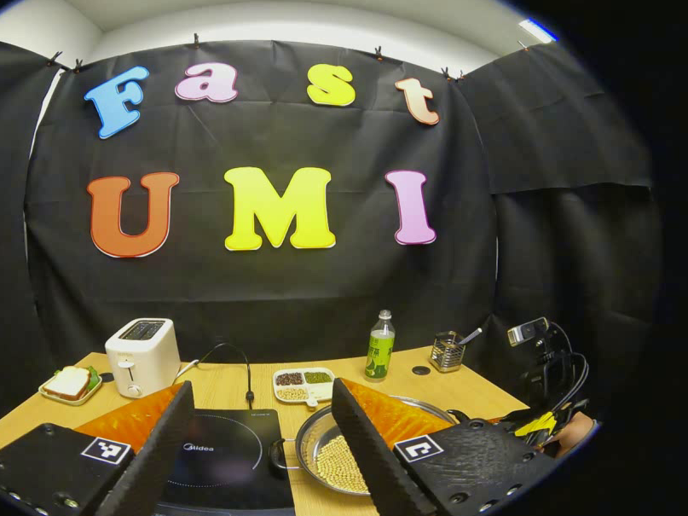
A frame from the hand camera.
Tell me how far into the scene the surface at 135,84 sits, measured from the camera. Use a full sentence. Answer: The estimated depth of the surface at 135,84 from the camera is 0.585 m.
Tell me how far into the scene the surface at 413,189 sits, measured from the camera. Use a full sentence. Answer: The estimated depth of the surface at 413,189 from the camera is 0.955 m.
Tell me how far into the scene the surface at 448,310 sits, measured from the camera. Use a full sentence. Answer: The estimated depth of the surface at 448,310 from the camera is 0.993 m.
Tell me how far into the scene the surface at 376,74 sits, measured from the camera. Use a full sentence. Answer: The estimated depth of the surface at 376,74 from the camera is 0.932 m.
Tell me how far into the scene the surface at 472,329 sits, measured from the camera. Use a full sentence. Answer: The estimated depth of the surface at 472,329 from the camera is 1.014 m.
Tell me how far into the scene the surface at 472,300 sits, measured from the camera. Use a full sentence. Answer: The estimated depth of the surface at 472,300 from the camera is 1.051 m.
